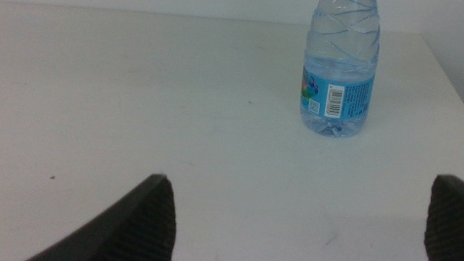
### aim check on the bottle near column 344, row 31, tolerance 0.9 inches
no

